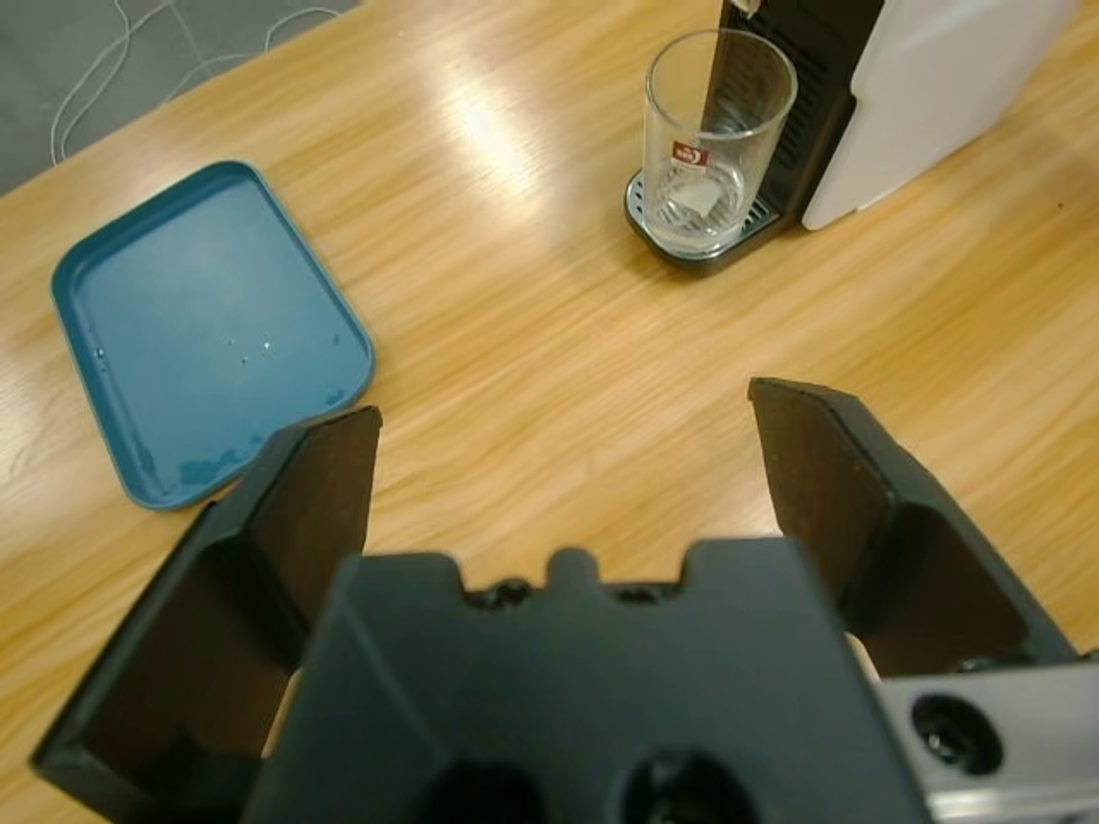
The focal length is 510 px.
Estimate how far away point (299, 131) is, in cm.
40.1
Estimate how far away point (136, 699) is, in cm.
5.7
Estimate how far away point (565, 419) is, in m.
0.313
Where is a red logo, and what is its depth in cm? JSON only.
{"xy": [692, 155], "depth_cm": 24.9}
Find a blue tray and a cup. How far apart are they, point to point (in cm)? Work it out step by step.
Blue tray: pixel (212, 333), depth ≈ 34.6 cm
Cup: pixel (718, 84), depth ≈ 28.9 cm
Offset across the image ≈ 35.2 cm
Depth offset = 34.6 - 28.9 = 5.7 cm
Distance = sqrt(offset across the image^2 + depth offset^2) = sqrt(35.2^2 + 5.7^2) = 35.7 cm
